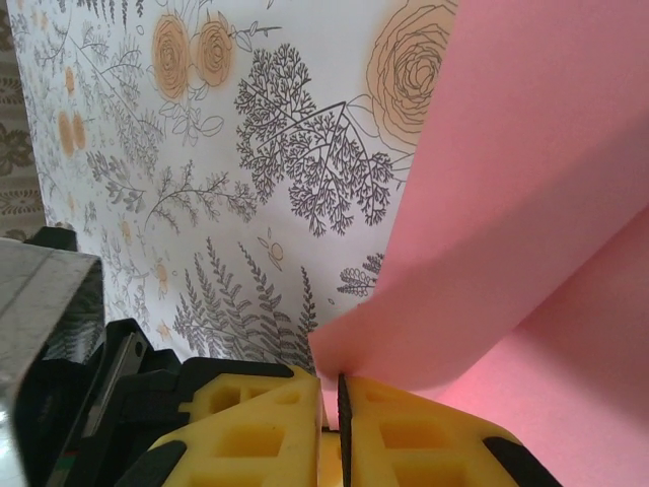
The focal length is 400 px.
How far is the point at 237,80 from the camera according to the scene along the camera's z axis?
163 mm

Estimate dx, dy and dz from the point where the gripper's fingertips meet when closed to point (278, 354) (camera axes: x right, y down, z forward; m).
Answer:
(-0.024, 0.015, 0.088)

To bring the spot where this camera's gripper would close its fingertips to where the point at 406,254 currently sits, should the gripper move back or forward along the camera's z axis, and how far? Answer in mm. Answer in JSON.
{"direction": "forward", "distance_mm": 23}

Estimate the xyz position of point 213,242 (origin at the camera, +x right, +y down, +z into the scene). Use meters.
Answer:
(-0.058, 0.000, 0.202)

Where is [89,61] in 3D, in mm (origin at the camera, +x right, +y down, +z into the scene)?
(-167, -128, 275)

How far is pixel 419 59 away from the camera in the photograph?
4.18 inches

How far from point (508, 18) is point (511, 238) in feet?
0.162

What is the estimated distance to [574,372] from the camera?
0.304 ft

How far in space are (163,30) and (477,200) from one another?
0.182 metres

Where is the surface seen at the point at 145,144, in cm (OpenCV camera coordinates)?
(-10.9, -5.9, 23.7)

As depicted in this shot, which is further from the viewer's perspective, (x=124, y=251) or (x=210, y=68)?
(x=124, y=251)

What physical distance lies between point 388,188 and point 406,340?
4.5cm

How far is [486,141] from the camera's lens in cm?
9.4

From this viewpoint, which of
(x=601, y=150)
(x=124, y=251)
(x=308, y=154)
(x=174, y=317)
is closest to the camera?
(x=601, y=150)

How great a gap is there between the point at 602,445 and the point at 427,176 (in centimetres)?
7.7

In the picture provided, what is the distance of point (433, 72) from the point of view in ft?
0.341

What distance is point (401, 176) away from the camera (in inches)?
4.62

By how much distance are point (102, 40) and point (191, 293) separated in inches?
6.87

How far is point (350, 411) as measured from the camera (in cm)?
7.3

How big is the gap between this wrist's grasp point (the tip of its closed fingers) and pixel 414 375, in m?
0.030

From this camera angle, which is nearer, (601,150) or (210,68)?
(601,150)

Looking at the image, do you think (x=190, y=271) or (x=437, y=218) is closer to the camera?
(x=437, y=218)

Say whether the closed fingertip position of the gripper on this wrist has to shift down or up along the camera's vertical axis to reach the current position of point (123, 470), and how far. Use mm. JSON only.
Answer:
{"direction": "down", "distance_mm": 31}

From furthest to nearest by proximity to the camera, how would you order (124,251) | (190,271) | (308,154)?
(124,251) → (190,271) → (308,154)

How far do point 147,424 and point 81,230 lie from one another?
317mm

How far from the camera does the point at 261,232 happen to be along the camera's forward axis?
0.172 meters

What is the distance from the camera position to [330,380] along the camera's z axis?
0.098 m
